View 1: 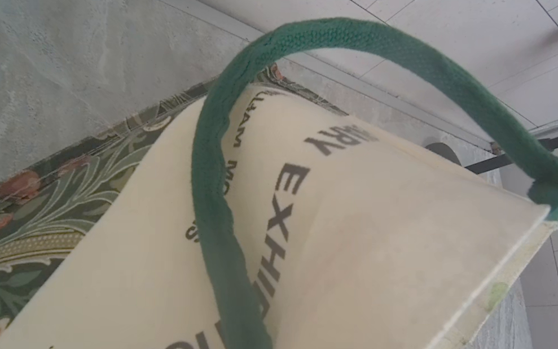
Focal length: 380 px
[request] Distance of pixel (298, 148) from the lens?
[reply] The depth is 4.9 inches.
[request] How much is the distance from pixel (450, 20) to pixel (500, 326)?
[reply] 18.3 inches
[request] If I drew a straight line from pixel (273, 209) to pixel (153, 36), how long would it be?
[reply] Approximately 10.9 inches.
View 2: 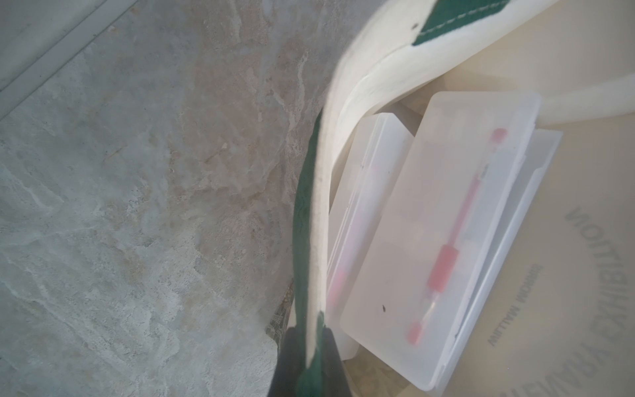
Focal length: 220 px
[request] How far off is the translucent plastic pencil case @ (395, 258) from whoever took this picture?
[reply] Estimated at 6.3 inches.
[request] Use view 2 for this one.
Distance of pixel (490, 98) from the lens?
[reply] Around 5.7 inches.
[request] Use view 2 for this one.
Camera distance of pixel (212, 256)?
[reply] The depth is 10.6 inches.
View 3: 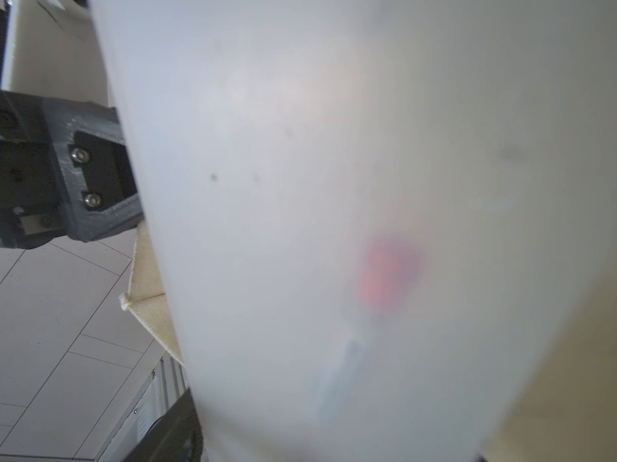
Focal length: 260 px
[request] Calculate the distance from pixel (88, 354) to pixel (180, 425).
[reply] It's about 24.6 inches.
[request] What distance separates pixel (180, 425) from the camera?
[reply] That's 2.5 inches.
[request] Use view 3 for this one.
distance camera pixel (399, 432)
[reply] About 2.8 inches from the camera.
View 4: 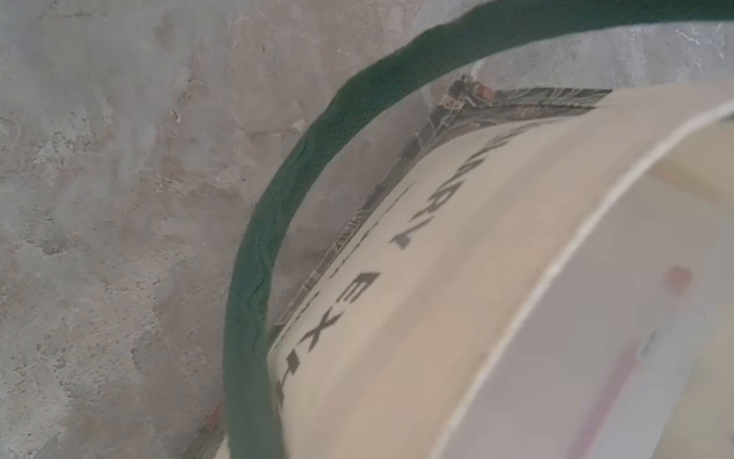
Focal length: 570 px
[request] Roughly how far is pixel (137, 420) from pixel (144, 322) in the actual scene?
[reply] Looks like 1.8 inches.
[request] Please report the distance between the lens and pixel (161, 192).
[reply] It's roughly 10.7 inches from the lens.
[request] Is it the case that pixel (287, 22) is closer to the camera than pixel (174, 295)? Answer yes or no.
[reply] No.
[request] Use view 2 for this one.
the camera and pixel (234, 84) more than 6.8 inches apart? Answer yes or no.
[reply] Yes.
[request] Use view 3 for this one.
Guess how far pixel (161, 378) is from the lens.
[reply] 20.5 inches from the camera.
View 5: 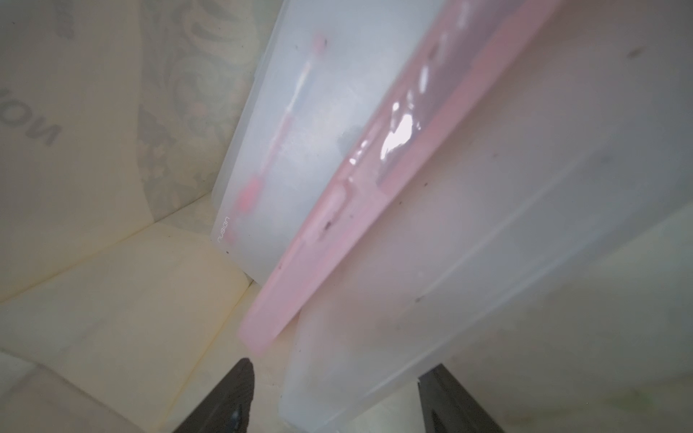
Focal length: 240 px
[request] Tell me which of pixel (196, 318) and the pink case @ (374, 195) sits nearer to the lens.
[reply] The pink case @ (374, 195) is closer.
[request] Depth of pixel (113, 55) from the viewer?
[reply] That's 5.6 inches.
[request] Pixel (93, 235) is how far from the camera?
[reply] It's 6.4 inches away.
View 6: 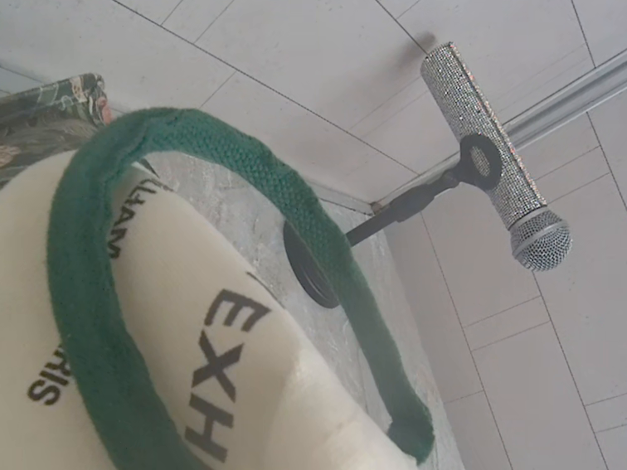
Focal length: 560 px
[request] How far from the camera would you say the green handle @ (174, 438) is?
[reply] Depth: 4.2 inches.
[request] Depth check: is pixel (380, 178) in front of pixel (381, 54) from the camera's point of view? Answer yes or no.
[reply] No.
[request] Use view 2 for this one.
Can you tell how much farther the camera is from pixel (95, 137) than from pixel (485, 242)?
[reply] That's about 4.3 inches.
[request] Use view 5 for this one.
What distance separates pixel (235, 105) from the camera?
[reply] Roughly 8.3 inches.
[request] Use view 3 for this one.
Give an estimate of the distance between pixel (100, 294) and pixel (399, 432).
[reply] Around 23.6 inches.
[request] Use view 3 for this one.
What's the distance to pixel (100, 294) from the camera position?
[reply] I'd estimate 19.2 inches.
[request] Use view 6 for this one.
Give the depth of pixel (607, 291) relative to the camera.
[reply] 31.1 inches.
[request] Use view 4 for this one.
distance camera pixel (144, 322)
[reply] Somewhere near 10.3 inches.
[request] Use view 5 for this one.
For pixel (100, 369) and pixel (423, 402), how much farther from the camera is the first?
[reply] It's 1.1 inches deeper.
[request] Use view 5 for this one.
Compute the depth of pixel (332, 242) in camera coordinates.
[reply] Somewhere near 3.4 inches.
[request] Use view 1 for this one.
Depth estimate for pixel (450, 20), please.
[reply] Pixel (450, 20) sits about 18.9 inches away.
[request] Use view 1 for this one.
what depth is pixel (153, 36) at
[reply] Looks like 13.4 inches.
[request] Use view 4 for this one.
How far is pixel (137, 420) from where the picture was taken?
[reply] Looks like 10.1 inches.
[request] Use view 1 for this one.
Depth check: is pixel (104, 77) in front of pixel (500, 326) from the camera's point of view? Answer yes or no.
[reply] Yes.
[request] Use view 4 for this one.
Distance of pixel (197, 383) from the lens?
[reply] Somewhere near 10.8 inches.
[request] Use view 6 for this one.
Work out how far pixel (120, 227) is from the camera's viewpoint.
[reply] Somewhere near 5.2 inches.
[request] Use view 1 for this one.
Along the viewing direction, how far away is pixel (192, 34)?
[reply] 14.5 inches.
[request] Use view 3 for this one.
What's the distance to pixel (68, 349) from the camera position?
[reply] Estimated at 18.9 inches.
